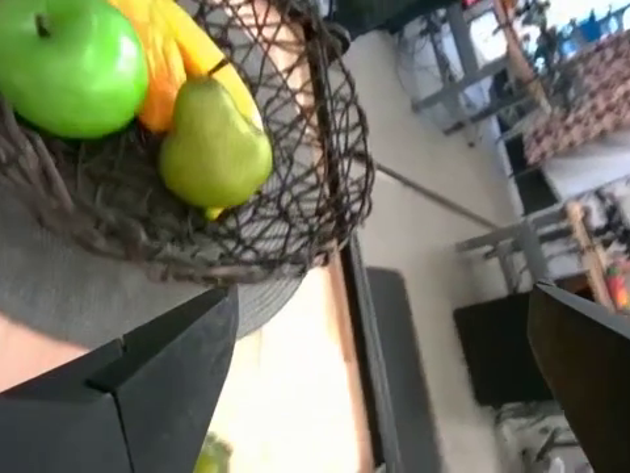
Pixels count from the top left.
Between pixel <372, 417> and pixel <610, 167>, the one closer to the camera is pixel <372, 417>.
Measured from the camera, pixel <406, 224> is 239 cm away.
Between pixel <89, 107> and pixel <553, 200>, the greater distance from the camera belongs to pixel <553, 200>.
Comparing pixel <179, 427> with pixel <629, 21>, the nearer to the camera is pixel <179, 427>.
